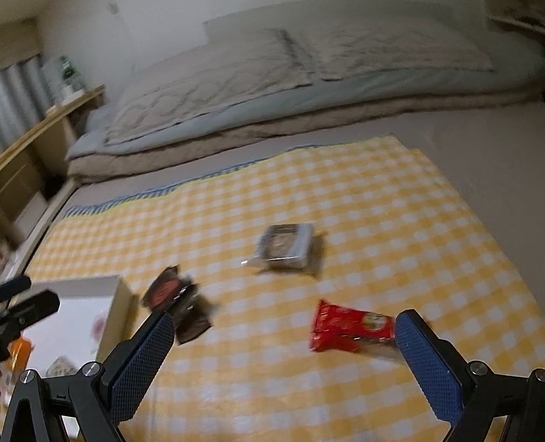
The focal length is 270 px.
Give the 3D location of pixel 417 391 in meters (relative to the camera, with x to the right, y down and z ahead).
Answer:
(0.146, 0.171, 0.199)

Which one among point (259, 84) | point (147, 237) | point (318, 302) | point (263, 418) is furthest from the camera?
point (259, 84)

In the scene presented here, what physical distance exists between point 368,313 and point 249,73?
2.496 feet

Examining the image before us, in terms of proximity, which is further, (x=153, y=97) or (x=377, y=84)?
(x=153, y=97)

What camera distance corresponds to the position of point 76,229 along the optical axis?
0.568 m

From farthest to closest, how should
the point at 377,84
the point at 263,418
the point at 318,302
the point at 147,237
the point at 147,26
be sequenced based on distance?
the point at 147,26, the point at 377,84, the point at 147,237, the point at 318,302, the point at 263,418

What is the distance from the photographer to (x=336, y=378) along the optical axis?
0.237 metres

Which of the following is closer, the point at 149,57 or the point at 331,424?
the point at 331,424

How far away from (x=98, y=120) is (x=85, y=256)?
657 millimetres

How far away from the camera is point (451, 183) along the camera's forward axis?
416mm

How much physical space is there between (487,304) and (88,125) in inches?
51.15

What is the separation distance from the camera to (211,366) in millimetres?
277

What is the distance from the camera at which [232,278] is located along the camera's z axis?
37.6 centimetres

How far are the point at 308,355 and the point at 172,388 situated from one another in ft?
0.560

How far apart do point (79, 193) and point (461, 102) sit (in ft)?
4.335

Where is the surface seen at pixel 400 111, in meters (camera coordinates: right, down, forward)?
(0.374, -0.331, 0.678)

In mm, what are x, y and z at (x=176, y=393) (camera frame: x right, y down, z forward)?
(-117, 202, 254)

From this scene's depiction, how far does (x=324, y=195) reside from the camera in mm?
461

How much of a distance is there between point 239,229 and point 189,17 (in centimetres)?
100.0

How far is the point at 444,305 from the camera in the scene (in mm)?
259

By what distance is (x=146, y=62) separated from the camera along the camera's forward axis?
94.4 cm

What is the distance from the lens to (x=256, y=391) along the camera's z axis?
0.243m

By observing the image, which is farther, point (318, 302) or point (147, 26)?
point (147, 26)
